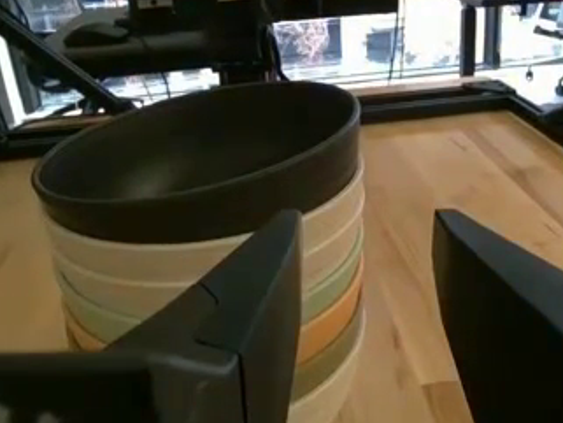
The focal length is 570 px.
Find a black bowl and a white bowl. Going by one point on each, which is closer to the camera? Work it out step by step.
Black bowl: pixel (186, 171), depth ≈ 32.7 cm
White bowl: pixel (178, 264), depth ≈ 21.2 cm
Comparison: 21.2 < 32.7
Closer to the camera: white bowl
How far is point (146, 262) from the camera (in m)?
0.213
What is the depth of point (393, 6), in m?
1.195
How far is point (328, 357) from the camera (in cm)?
26.4
